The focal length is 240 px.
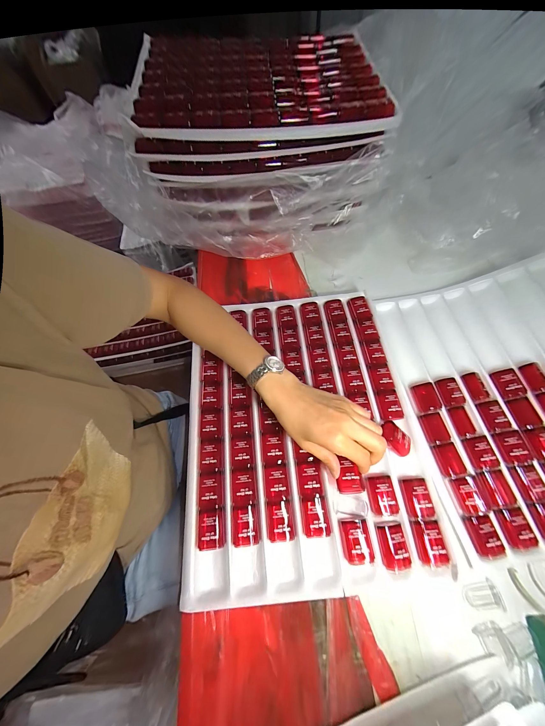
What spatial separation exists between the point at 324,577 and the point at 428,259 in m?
0.552

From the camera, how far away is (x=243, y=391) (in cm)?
34.7

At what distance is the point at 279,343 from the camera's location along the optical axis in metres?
0.384

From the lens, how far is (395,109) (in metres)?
0.339

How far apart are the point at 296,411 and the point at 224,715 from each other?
0.323 metres

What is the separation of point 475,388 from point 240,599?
408 mm

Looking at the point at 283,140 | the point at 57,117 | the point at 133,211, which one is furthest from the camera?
the point at 57,117

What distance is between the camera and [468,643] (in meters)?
0.265

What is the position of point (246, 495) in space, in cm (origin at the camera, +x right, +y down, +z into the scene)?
(-3.1, 16.0, 29.1)

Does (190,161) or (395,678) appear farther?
(190,161)

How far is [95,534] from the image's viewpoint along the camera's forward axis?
242mm

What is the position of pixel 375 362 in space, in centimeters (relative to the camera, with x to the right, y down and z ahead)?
(15.3, -0.1, 35.9)

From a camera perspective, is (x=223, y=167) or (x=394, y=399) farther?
(x=223, y=167)

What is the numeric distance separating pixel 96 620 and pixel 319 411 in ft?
1.131

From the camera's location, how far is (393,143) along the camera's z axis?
36.3 centimetres

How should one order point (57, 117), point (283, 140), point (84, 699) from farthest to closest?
point (57, 117) > point (84, 699) > point (283, 140)

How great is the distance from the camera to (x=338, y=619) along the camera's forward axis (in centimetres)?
28.0

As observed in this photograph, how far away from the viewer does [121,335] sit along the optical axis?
69.5cm

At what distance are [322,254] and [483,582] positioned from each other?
532 millimetres

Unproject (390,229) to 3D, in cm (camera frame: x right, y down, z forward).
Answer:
(22.4, -25.3, 45.9)

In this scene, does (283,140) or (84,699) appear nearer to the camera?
(283,140)

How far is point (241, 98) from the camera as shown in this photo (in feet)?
1.126

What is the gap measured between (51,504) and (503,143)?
0.719 meters
